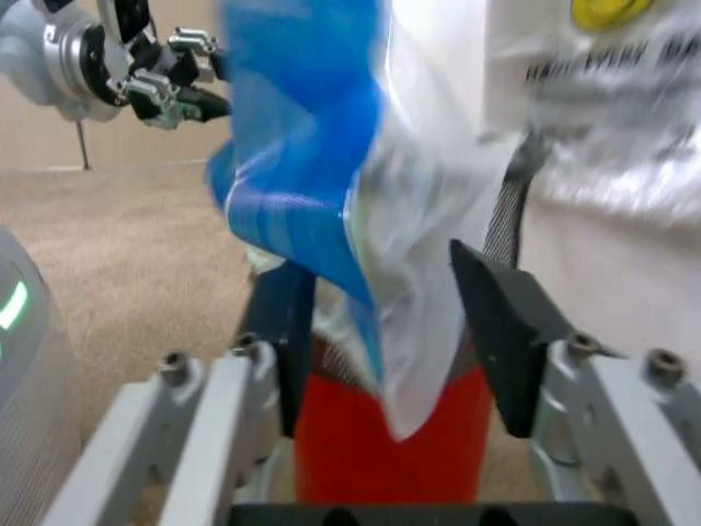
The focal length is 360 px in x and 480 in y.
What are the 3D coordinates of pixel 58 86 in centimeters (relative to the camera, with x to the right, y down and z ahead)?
(-33.8, -15.7, 41.4)

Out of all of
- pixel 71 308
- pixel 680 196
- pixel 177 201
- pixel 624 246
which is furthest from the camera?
pixel 177 201

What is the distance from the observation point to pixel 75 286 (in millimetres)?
752

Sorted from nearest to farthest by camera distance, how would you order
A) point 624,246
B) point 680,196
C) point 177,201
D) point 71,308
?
point 680,196
point 624,246
point 71,308
point 177,201

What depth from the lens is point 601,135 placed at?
0.415 meters

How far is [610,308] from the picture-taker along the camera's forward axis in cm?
46.4

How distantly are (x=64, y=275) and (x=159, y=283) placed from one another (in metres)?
0.221

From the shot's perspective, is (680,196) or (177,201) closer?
(680,196)

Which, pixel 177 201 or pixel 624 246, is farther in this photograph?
pixel 177 201

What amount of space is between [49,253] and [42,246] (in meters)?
0.073

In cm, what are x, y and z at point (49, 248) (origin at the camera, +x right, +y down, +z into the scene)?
(-77.4, -3.3, 92.0)

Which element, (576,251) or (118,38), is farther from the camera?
(576,251)

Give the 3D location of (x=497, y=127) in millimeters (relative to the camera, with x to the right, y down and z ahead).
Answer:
(225, -154, 530)

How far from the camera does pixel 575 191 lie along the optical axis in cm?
45.6

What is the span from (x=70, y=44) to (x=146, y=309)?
15.46 inches

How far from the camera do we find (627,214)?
1.294ft

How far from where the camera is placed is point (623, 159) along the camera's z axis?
0.392 meters

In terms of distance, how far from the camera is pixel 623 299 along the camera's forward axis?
0.446m

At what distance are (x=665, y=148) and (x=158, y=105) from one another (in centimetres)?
50.4

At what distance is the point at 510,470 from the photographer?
400 mm

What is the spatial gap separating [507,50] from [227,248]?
73.4 cm

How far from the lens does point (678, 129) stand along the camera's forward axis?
34.1 centimetres

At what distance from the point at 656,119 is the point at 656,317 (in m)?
0.174
